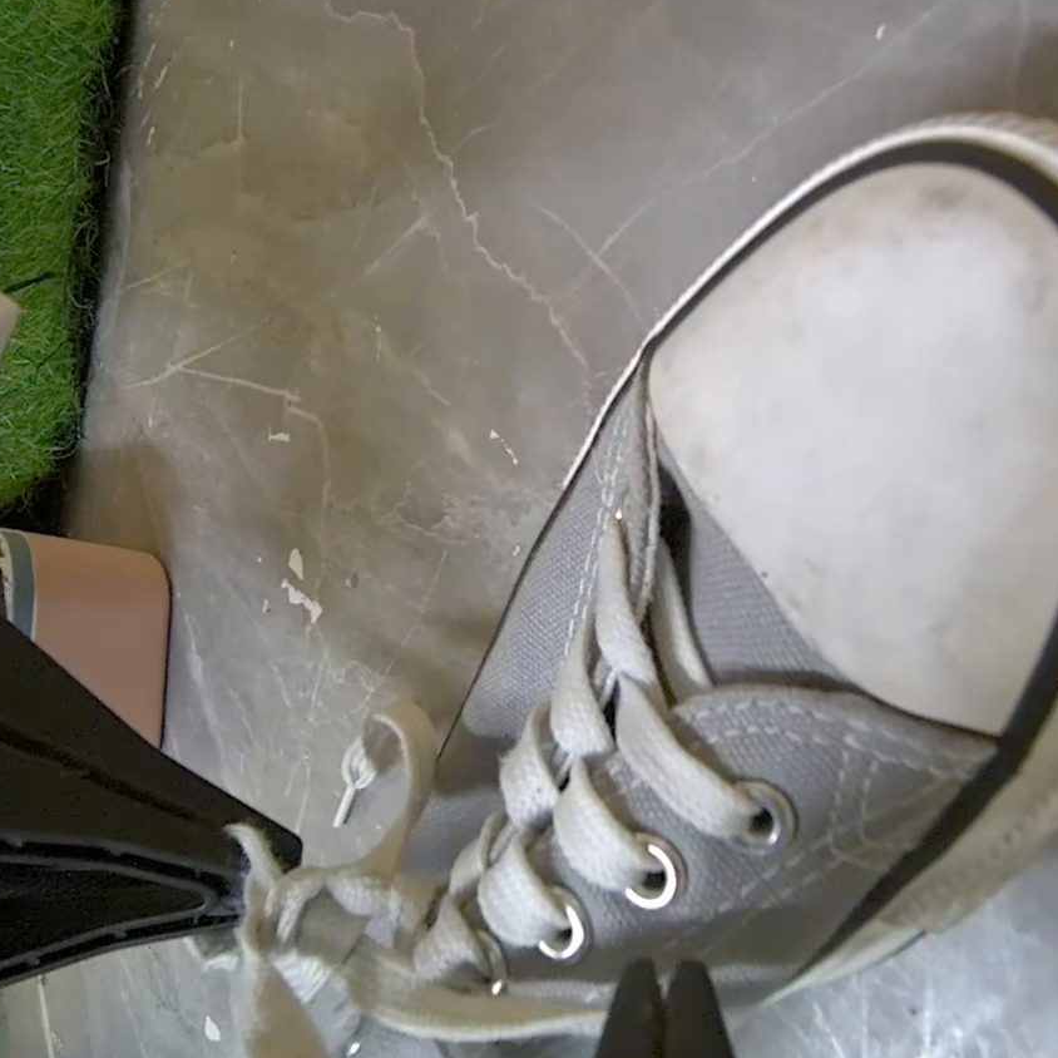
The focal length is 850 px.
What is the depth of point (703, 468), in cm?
11.3
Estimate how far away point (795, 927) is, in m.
0.111
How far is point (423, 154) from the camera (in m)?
0.227
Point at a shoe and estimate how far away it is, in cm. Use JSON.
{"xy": [843, 634], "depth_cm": 9.9}
